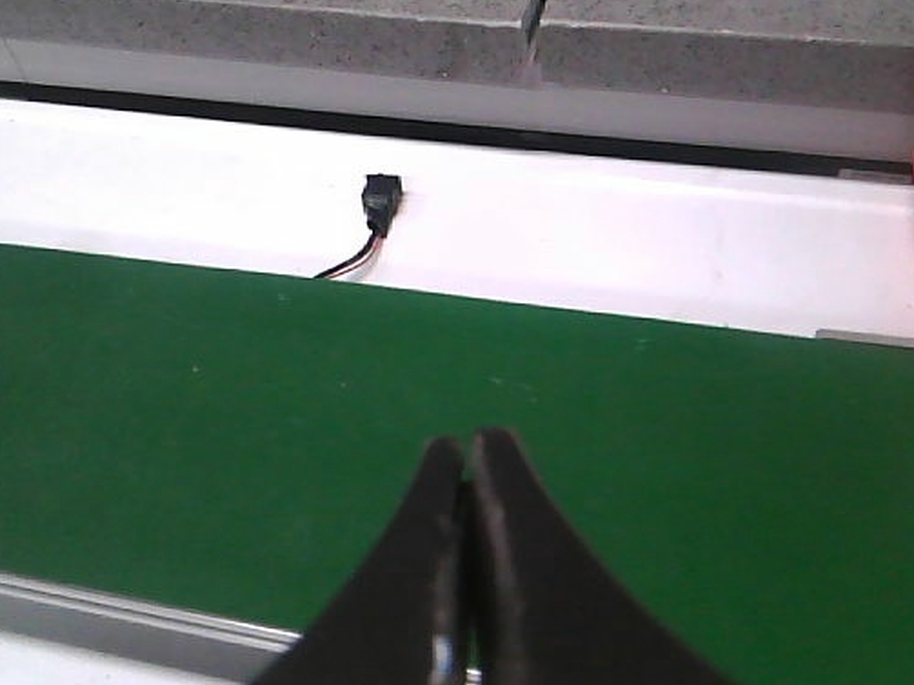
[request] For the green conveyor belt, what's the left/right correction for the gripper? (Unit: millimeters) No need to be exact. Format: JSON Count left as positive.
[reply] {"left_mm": 110}
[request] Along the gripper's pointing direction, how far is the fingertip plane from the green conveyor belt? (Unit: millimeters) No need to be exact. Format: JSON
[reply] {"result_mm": 202}
